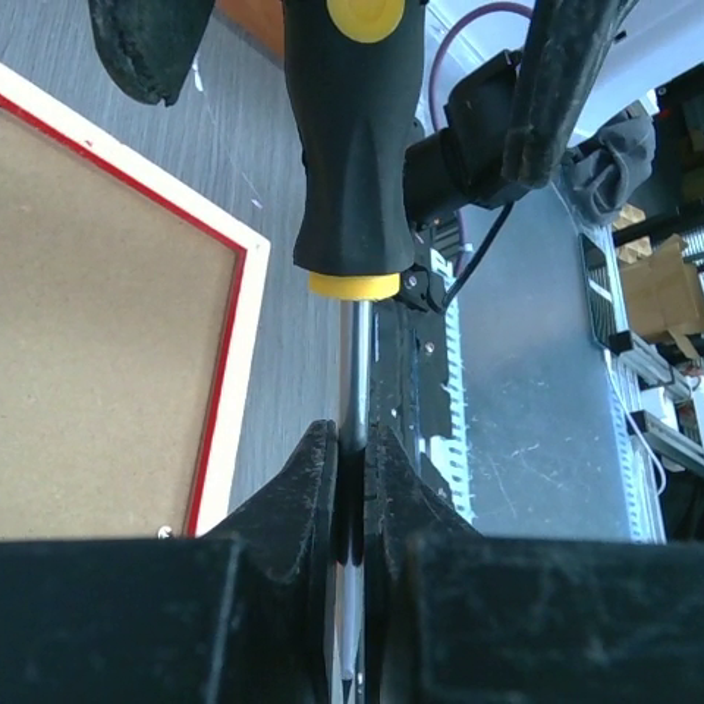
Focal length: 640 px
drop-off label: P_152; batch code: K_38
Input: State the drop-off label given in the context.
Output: The drop-off label is P_152.
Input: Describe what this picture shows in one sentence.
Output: A black gripper holds a screwdriver with a black and yellow handle by its metal shaft, with a white-framed brown board on the left and a cluttered metal work area on the right.
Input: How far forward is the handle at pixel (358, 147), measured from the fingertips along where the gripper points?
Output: 8 mm
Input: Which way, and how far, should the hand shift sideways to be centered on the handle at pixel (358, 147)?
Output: right: 3 mm
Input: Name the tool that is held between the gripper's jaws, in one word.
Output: Screwdriver
